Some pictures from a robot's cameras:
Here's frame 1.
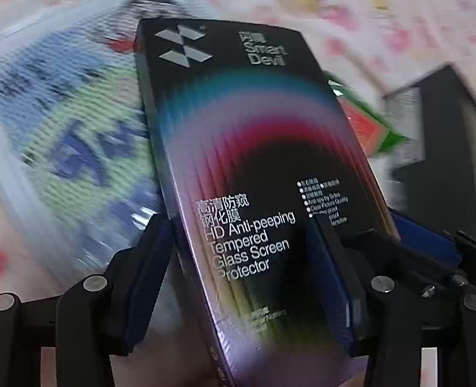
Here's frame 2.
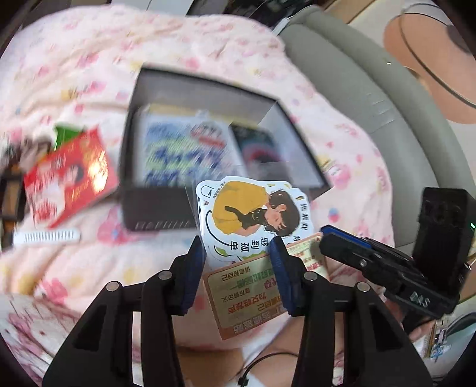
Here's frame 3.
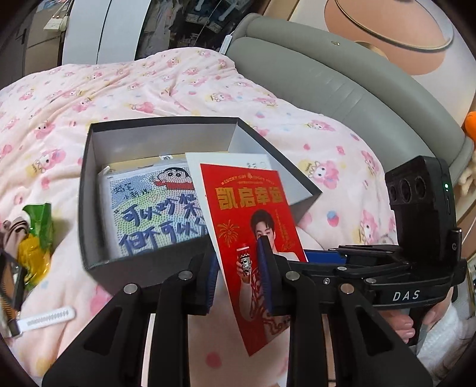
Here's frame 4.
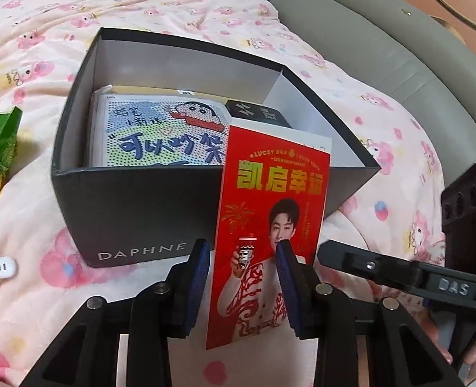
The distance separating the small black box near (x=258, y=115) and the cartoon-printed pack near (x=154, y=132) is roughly 16.0 cm.
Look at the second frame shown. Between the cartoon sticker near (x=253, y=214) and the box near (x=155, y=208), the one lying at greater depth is the box.
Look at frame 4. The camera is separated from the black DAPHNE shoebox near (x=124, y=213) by 11.0 cm.
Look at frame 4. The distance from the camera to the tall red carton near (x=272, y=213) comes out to 12.6 cm.
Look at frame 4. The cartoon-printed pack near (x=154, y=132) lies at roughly 20.7 cm from the camera.
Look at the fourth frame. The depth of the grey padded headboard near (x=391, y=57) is 56.6 cm.
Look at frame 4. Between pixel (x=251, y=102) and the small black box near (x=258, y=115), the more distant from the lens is pixel (x=251, y=102).
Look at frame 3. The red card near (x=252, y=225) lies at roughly 13.0 cm from the camera.
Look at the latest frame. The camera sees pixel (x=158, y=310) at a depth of 6.7 cm.
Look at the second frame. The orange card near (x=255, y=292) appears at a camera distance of 12.2 cm.
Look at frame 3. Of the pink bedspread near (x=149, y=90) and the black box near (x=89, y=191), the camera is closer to the black box.
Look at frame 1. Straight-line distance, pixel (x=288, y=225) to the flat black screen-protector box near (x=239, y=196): 2.4 cm.
